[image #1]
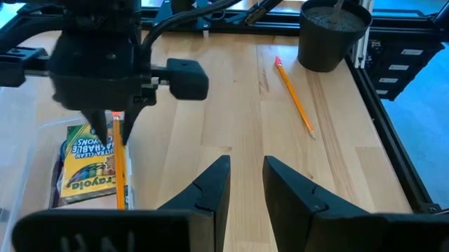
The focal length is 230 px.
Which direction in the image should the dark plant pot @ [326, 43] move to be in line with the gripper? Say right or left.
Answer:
left
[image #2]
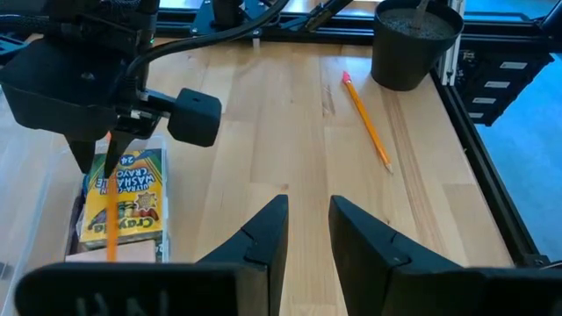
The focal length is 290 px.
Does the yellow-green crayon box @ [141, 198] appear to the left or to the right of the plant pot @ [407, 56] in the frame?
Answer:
left
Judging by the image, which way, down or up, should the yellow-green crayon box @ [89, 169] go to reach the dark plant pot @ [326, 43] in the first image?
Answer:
up
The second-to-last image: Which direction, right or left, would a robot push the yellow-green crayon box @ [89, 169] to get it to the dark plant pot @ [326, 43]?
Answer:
right
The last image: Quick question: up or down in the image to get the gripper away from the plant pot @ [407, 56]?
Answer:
down
